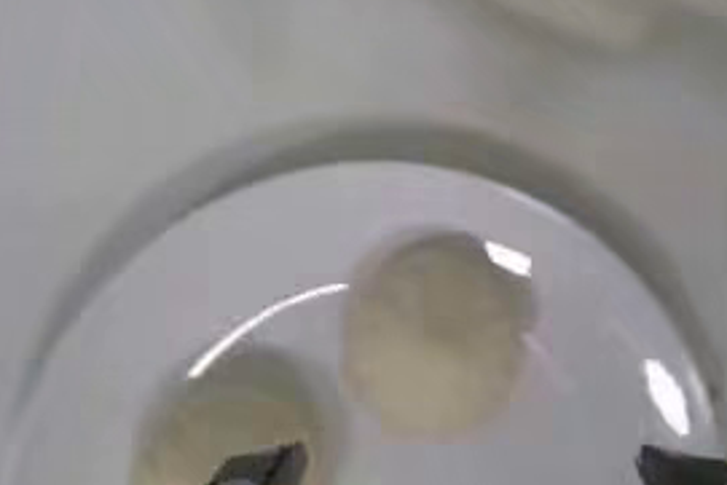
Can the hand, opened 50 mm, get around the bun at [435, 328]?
No
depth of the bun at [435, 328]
Roughly 39.8 cm from the viewpoint.
